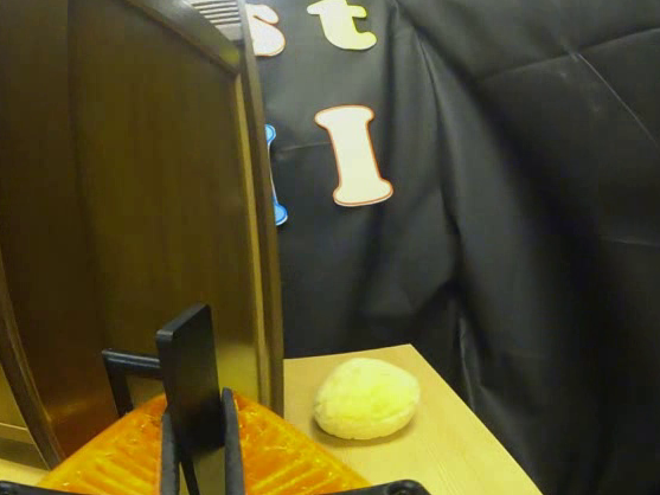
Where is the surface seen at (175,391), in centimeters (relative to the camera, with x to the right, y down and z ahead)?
(-4.4, 5.1, 10.1)

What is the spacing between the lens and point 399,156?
1123 mm

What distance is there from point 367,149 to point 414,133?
17.3cm

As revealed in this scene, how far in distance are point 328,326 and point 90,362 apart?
41.24 inches

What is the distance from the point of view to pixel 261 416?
0.119 m

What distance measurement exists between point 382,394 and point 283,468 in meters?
0.528

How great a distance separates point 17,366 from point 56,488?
0.061 metres

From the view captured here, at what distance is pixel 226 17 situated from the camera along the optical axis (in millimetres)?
298

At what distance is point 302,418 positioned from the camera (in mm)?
650

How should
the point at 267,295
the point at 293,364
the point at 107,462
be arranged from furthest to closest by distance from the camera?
the point at 293,364
the point at 267,295
the point at 107,462

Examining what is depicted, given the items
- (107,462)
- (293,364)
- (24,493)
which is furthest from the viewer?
(293,364)

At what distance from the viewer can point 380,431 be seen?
564 millimetres

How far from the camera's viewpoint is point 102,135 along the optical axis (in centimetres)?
13.3

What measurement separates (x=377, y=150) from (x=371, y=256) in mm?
354

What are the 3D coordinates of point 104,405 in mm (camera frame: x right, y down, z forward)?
(-88, 79, 125)

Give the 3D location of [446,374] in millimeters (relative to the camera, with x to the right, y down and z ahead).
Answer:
(376, 423, 1059)

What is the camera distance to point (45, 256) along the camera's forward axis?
4.09 inches

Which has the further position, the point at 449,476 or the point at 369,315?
the point at 369,315

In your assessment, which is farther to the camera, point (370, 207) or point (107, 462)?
point (370, 207)

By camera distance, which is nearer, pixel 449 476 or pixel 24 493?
pixel 24 493

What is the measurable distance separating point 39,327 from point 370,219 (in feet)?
3.424

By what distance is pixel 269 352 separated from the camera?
1.238 ft

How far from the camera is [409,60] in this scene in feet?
3.592
